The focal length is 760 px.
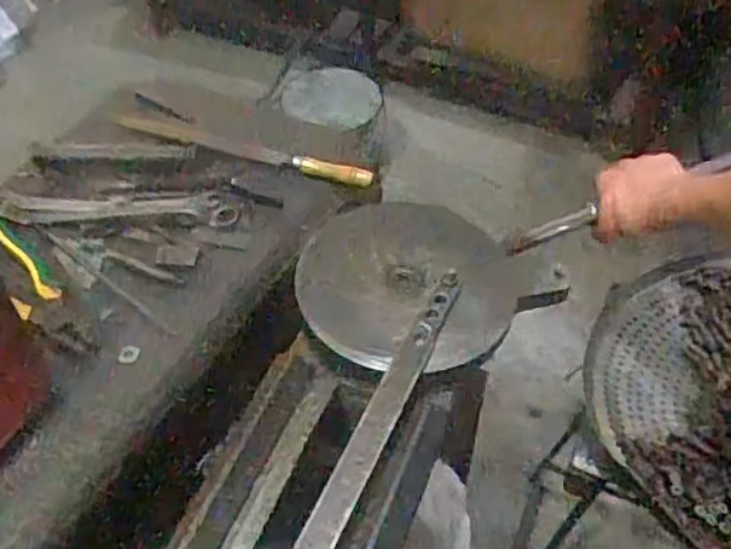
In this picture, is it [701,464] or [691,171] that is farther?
[701,464]

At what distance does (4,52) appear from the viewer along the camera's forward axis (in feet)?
2.441

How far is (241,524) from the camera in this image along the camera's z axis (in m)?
0.551

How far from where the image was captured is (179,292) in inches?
27.18

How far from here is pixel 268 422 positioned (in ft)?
1.971

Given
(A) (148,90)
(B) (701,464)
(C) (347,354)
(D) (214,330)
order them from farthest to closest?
(A) (148,90)
(B) (701,464)
(D) (214,330)
(C) (347,354)

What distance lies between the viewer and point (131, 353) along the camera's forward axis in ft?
2.151

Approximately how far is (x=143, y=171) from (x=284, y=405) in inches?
13.39

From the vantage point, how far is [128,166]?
0.801 metres

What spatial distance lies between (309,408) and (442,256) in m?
0.173

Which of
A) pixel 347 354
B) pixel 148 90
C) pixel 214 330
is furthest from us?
pixel 148 90

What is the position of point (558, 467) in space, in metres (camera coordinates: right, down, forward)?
(0.201, 0.200, 0.789)

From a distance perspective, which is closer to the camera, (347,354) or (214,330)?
(347,354)

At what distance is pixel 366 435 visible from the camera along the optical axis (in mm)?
545

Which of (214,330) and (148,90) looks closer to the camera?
(214,330)

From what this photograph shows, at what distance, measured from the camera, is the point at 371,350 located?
607mm

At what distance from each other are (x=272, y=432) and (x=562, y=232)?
32.2 cm

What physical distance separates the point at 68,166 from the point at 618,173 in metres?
0.556

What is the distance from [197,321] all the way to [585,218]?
36.8cm

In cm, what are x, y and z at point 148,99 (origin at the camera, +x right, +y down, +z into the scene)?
(-23.9, -19.2, 83.7)

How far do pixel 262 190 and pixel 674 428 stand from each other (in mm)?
483

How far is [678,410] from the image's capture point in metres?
0.773

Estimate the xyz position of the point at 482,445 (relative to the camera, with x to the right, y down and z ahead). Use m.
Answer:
(0.124, 0.180, 0.802)
